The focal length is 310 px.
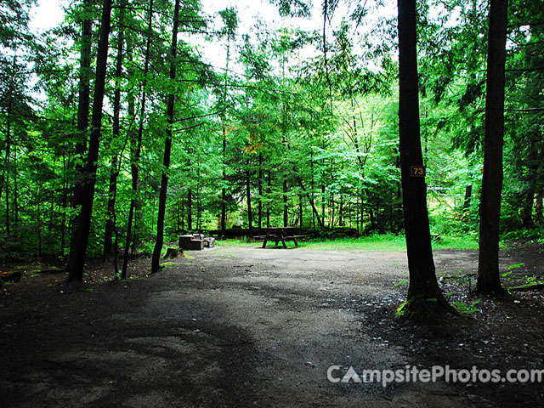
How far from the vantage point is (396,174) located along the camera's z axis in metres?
18.0

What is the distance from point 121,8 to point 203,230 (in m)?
15.7

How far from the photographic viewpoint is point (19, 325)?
4.04 metres

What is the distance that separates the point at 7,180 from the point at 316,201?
1722 cm

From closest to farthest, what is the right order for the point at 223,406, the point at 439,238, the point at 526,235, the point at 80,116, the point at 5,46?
the point at 223,406 → the point at 5,46 → the point at 80,116 → the point at 526,235 → the point at 439,238

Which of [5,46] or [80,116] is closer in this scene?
[5,46]

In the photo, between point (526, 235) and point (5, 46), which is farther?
point (526, 235)

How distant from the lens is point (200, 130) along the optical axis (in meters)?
9.37

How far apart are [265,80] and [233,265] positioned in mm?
5345

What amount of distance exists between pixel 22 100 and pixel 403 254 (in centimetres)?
1141

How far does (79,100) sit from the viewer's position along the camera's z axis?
7401 mm

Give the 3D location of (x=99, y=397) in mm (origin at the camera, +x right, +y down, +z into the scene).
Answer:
(-1356, 1516, 2385)

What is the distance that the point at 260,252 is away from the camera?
12476mm

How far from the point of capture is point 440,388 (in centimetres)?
256

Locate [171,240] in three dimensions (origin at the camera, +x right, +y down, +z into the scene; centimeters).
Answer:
(-605, 222, 1836)

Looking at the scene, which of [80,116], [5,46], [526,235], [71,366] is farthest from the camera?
[526,235]

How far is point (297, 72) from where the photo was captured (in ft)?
20.7

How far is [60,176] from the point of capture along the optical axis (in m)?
6.78

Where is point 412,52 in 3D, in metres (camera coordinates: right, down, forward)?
(1.91, -2.06, 4.24)

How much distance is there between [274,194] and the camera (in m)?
19.3

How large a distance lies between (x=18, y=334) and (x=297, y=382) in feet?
11.4

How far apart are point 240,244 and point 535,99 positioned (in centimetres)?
1358

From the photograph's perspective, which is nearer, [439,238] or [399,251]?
[399,251]
